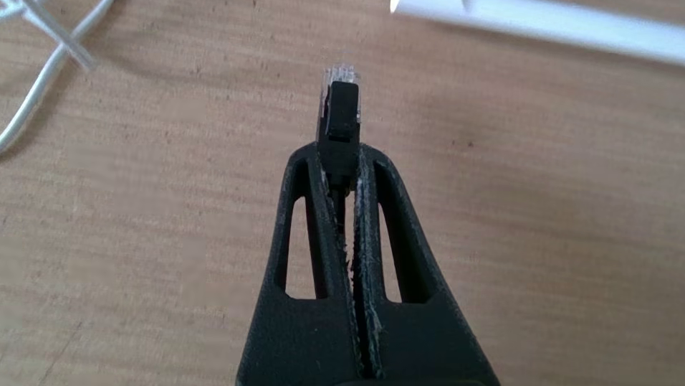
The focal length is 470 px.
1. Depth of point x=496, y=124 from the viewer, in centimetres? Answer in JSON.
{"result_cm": 18.0}
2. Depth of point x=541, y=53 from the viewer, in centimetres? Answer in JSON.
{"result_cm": 19.6}
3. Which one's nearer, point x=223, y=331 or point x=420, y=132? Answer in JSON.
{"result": "point x=223, y=331"}
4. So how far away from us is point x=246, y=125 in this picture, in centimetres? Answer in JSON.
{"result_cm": 15.8}
